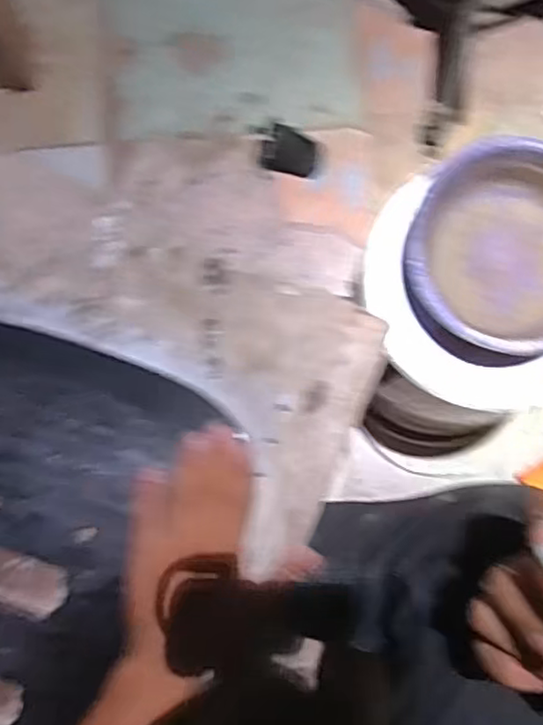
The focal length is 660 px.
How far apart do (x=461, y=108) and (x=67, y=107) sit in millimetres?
608

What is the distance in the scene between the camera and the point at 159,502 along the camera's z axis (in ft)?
1.646

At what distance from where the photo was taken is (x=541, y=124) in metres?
1.008

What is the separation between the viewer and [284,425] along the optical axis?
0.561m

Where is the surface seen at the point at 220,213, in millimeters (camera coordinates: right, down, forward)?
(-69, -221, 1026)

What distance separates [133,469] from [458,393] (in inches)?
23.69

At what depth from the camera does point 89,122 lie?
1.058 m

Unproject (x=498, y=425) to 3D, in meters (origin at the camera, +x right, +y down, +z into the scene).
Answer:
(0.339, 0.095, 0.931)

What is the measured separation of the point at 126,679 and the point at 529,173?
555 mm

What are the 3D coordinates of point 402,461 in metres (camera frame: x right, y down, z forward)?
(0.200, 0.149, 0.956)

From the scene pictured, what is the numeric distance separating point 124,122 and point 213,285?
0.548 m

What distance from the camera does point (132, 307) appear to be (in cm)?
59.3

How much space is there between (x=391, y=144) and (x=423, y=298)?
49.8 centimetres

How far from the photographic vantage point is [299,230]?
1.024 m

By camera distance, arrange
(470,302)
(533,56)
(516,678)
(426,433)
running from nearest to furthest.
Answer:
(516,678) < (470,302) < (426,433) < (533,56)

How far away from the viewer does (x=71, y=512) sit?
513 millimetres

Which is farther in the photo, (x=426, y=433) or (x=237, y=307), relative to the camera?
(x=426, y=433)

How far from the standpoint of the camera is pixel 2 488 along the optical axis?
1.711 ft

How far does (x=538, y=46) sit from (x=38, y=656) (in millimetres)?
1090

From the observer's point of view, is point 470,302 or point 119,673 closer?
point 119,673

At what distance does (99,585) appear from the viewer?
49.7 cm

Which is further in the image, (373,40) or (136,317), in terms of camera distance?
(373,40)

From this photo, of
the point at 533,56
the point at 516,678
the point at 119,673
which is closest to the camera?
the point at 516,678
